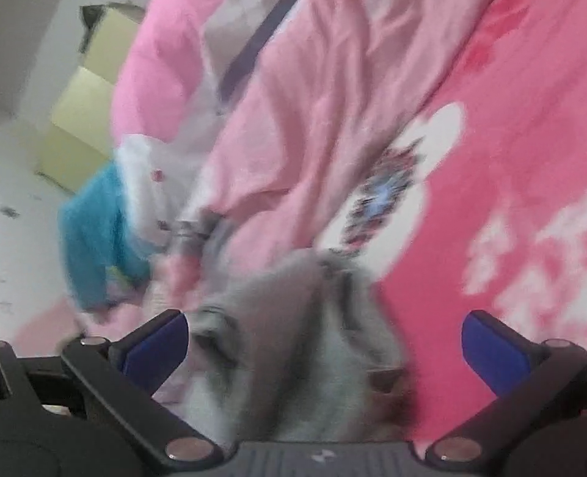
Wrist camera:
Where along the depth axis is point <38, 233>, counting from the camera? 2.12 metres from the camera.
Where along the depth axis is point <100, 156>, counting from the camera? 2.35 metres from the camera.
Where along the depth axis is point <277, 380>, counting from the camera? 0.23 metres from the camera.
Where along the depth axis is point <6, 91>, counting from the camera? 2.68 metres from the camera.
